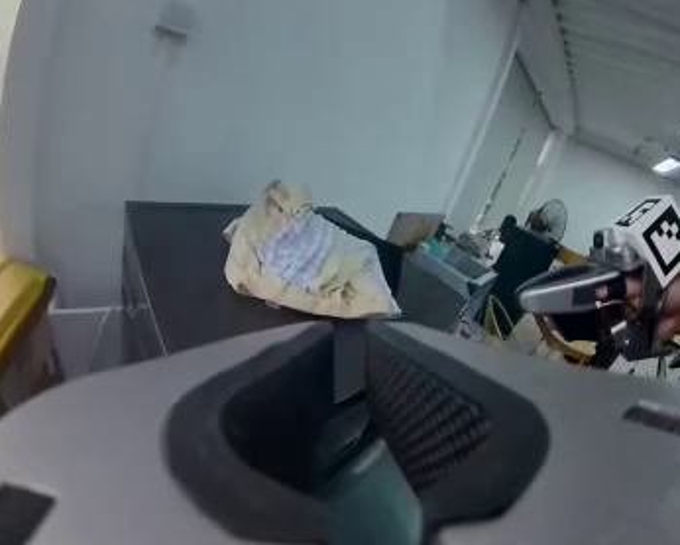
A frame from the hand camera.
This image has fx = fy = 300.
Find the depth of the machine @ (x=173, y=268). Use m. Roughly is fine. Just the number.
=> 0.43
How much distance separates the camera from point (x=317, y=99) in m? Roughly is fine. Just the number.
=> 0.89
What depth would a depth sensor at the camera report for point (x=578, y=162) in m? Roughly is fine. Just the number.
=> 4.24
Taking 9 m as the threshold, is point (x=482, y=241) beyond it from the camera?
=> no
